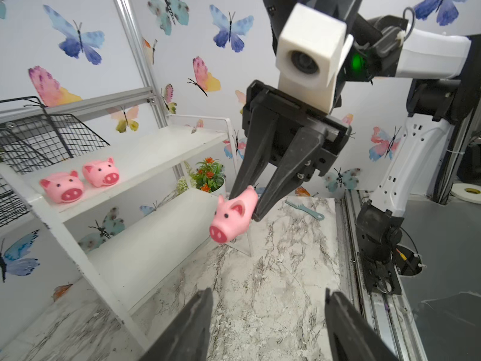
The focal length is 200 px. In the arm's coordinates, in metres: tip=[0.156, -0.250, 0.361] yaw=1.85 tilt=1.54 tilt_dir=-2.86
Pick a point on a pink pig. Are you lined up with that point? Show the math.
Pink pig: pixel (232, 215)
Going straight down, the gripper lands: below the image
Offset right in the image ≈ -0.022 m
Offset up in the image ≈ 0.051 m
Image right, in the arm's axes = (cos(yaw), sin(yaw)) = (cos(1.85), sin(1.85)) = (-0.276, 0.961)
Image up, in the arm's axes = (-sin(yaw), cos(yaw)) = (-0.961, -0.276)
Move = offset right × image right + offset up × image up = -0.022 × (-0.276, 0.961) + 0.051 × (-0.961, -0.276) = (-0.043, -0.035) m
Goal = tip + move = (0.156, -0.250) + (-0.043, -0.035) = (0.113, -0.285) m
Length of the move = √((-0.043)² + (-0.035)²) = 0.055 m
Lined up (within 0.02 m)? 0.055 ≥ 0.02, so no
